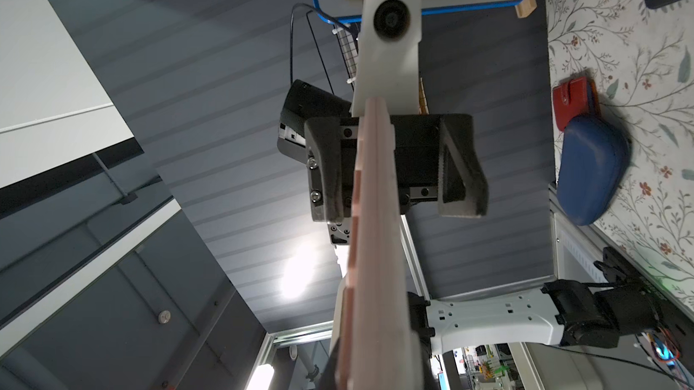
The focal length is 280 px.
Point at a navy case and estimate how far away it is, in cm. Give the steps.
Location: (595, 155)
Opposite edges: (560, 166), (622, 175)
Size in pixels = √((622 − 560)² + (175 − 166)²) = 63 px
Physical size ≈ 9.4 cm
Depth = focal length × physical size ÷ size in pixels = 280 × 9.4 ÷ 63 = 41.8 cm
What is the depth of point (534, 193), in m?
0.70
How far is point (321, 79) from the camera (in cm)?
59.7
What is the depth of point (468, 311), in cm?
46.0
